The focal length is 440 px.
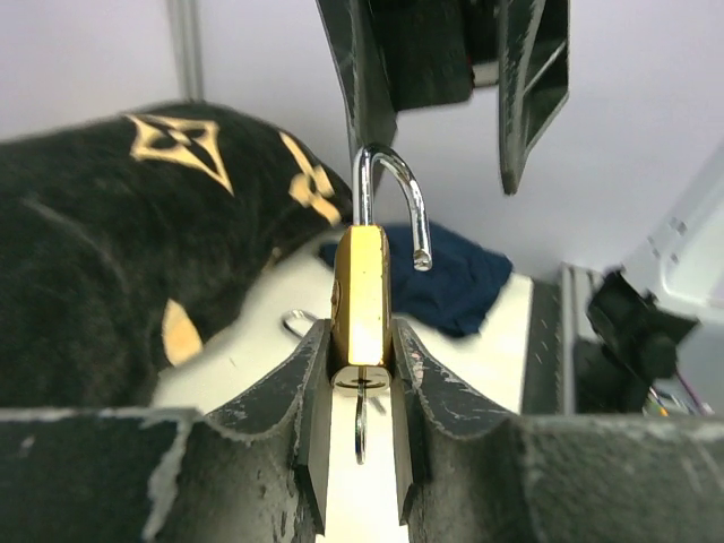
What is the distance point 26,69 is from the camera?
1.861 feet

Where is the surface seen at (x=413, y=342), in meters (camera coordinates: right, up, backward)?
(0.012, -0.019, -0.118)

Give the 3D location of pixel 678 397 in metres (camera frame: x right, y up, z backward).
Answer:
(0.360, -0.147, -0.507)

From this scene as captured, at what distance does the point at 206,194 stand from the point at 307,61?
39.7 cm

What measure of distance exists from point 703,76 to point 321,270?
575mm

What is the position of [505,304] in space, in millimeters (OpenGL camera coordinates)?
(198, -50, -642)

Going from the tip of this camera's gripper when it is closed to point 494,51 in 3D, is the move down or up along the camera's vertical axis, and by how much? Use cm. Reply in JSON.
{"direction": "up", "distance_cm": 12.7}

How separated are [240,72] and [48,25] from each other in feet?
0.950

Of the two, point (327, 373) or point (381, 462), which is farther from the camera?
point (381, 462)

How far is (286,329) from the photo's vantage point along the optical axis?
54.2 cm

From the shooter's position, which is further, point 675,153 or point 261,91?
point 261,91

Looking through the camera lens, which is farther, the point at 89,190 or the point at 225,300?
the point at 225,300

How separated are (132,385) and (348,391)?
0.326m

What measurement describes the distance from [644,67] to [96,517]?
2.421 ft

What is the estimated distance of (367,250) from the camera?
0.125m

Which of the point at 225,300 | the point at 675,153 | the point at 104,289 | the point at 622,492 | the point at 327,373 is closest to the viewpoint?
the point at 622,492

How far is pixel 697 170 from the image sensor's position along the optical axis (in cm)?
62.5

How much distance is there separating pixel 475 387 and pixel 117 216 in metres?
0.398

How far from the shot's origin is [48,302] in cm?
32.1

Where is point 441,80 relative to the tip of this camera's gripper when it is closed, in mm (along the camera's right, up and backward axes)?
(39, 115, -73)

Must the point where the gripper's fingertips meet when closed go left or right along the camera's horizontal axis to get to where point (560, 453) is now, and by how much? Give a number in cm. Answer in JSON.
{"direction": "right", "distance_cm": 1.6}

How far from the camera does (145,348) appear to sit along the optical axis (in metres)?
0.397

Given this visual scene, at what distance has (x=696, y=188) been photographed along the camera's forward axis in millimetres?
373

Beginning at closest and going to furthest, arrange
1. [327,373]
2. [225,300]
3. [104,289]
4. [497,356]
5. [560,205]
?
[327,373], [104,289], [225,300], [497,356], [560,205]

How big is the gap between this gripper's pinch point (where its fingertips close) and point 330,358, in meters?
0.034

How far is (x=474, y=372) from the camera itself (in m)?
0.514

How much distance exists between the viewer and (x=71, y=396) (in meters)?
0.321
